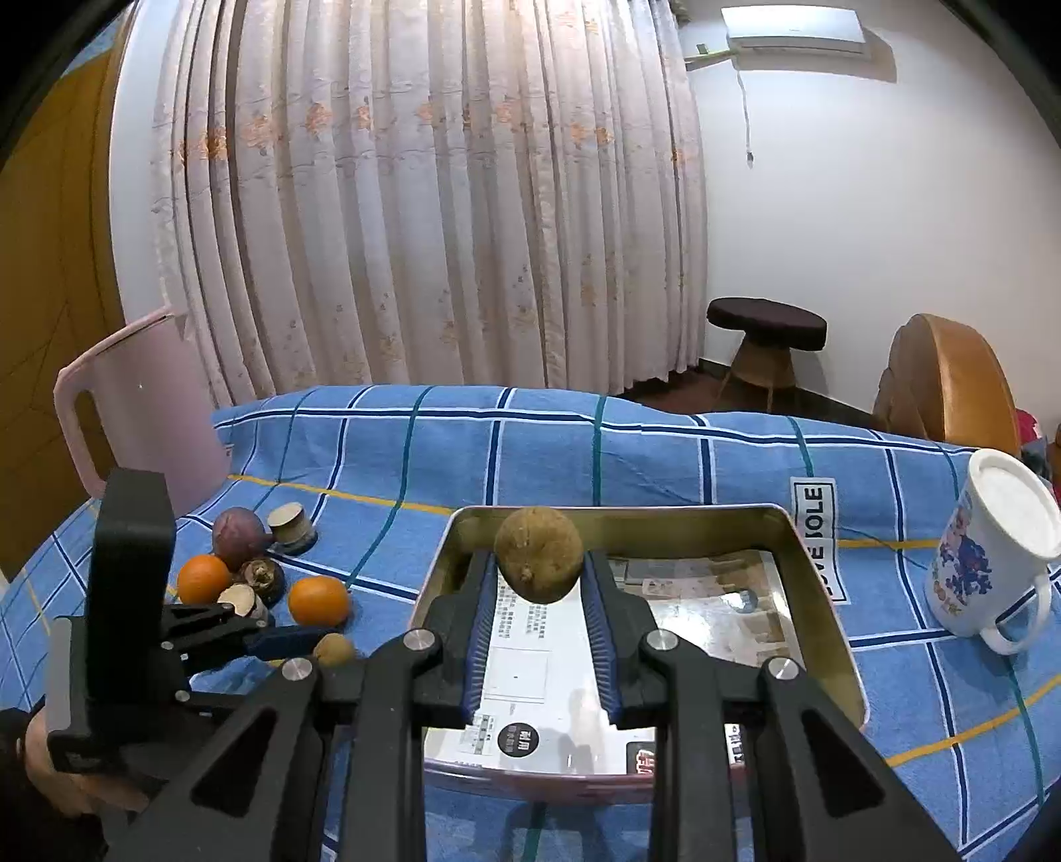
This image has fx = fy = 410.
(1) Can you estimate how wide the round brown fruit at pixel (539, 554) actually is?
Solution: 2.5 cm
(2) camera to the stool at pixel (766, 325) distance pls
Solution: 150.2 cm
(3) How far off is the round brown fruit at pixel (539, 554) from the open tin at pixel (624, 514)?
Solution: 12.7 cm
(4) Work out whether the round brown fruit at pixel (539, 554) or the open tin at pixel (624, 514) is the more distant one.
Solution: the open tin
